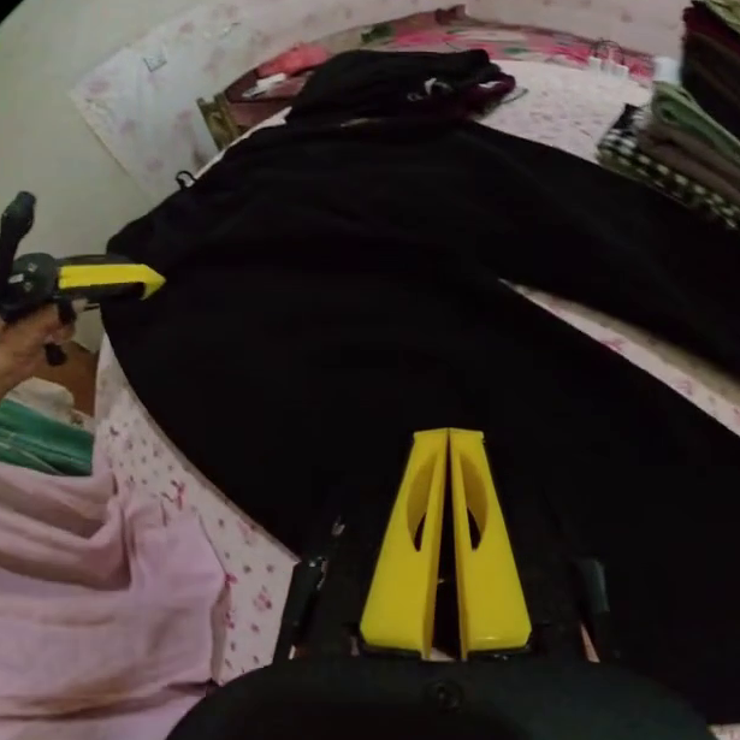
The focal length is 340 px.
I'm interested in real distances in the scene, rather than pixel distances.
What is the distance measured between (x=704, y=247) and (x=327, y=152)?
0.476 m

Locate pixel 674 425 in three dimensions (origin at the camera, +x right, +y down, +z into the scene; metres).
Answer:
(0.221, 0.031, 0.178)

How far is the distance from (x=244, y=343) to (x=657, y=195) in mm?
495

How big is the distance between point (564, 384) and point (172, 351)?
0.371 metres

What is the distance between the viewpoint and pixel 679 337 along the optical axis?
0.208 meters

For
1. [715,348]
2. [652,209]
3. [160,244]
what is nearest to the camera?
[715,348]

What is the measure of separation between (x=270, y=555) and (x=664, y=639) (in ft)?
0.991

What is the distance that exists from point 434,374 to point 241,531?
19.8cm

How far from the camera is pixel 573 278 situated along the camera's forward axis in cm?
25.9

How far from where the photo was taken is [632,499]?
16.8 cm

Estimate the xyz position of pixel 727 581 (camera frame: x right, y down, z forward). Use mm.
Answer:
(252, 141, 114)

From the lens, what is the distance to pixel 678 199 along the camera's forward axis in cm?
29.5

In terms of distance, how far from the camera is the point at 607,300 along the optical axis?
24.3cm

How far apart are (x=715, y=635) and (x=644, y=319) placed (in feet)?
0.873

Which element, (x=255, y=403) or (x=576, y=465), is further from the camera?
(x=255, y=403)

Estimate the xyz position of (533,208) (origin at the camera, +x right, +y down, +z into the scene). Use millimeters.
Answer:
(160, -176, 308)

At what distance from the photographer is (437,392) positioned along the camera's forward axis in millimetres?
240

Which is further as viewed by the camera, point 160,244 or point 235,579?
point 160,244

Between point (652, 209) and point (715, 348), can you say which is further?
point (652, 209)

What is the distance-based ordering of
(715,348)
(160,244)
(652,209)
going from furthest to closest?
(160,244), (652,209), (715,348)

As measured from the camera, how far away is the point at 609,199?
30.1 centimetres

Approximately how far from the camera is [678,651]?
0.107 m

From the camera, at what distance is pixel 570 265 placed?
10.39 inches
